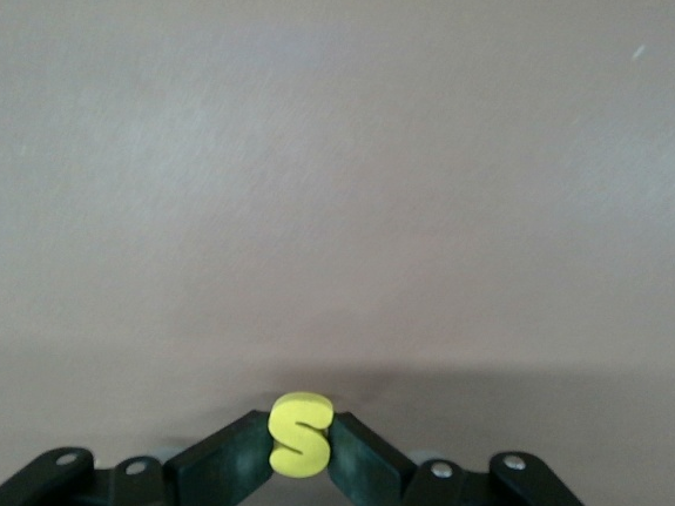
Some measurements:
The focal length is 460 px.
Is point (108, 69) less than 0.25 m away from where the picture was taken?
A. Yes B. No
A.
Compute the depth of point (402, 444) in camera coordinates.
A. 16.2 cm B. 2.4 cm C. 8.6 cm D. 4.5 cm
A.
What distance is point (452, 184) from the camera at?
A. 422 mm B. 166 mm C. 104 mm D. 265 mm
B.
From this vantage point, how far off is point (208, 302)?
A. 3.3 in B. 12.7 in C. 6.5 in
C.
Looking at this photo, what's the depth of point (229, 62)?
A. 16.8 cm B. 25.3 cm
A.
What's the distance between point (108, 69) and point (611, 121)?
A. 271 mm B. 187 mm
B.
